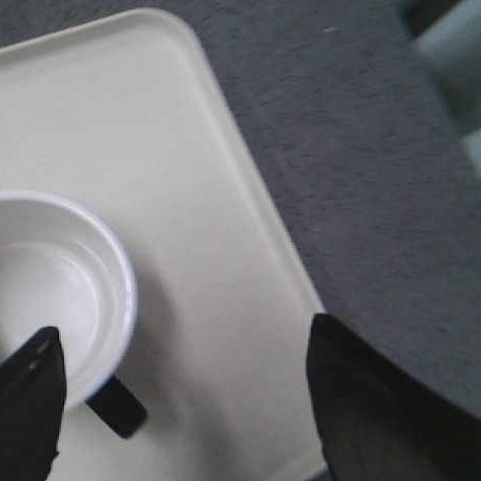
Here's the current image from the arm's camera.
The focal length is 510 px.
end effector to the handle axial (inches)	3.9
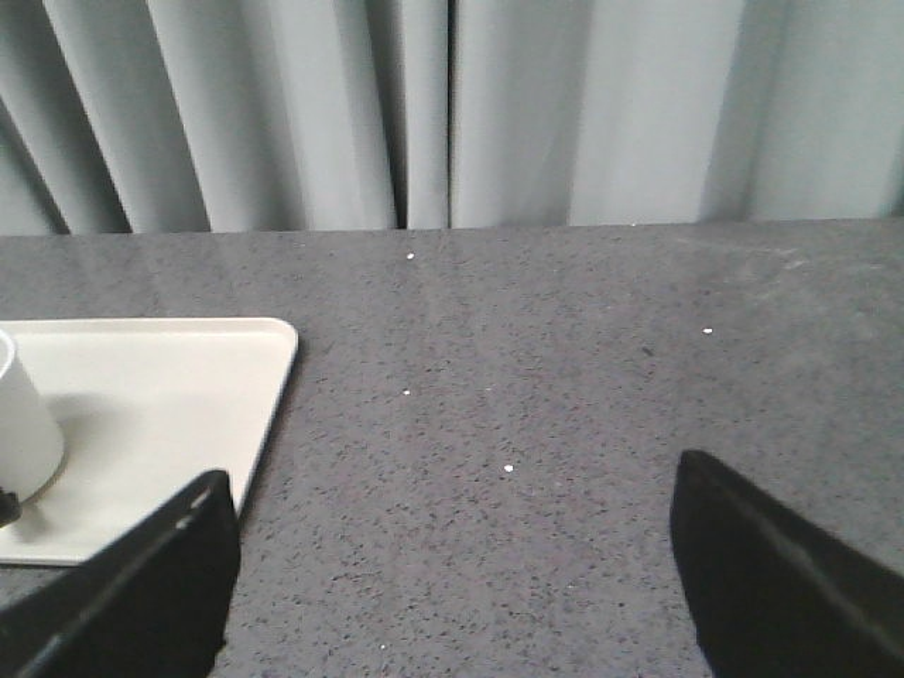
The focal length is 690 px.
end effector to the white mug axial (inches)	10.6
